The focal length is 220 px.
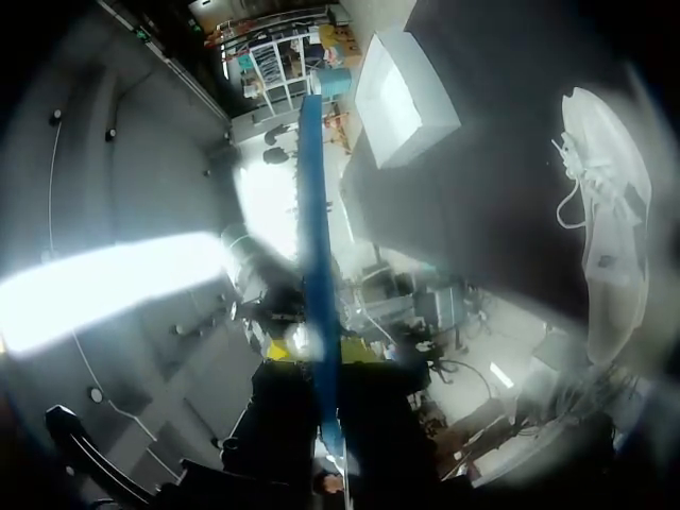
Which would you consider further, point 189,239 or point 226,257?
point 189,239

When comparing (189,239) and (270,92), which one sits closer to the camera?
(189,239)

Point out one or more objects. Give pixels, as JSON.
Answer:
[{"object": "insole", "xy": [316, 266]}]

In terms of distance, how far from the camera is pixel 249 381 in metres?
3.548

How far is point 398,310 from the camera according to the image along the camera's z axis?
214.6 centimetres

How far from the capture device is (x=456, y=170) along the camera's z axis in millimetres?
439

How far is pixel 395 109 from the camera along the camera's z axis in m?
0.595

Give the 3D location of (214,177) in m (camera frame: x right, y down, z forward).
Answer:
(-2.574, -1.729, 4.150)

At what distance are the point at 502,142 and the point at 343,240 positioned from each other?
168.82 inches

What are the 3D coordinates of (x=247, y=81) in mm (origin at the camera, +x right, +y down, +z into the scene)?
(-1516, -3110, 2822)

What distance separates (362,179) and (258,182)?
363.2 cm

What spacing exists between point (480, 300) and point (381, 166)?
59.77 inches

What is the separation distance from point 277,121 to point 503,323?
517.5 cm

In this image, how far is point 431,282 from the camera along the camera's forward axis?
6.459ft

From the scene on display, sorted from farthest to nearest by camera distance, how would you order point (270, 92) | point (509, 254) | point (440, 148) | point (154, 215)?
1. point (270, 92)
2. point (154, 215)
3. point (440, 148)
4. point (509, 254)

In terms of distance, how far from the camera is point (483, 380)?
159.4 centimetres

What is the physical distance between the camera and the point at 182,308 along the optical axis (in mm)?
2442

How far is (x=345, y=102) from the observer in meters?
3.581
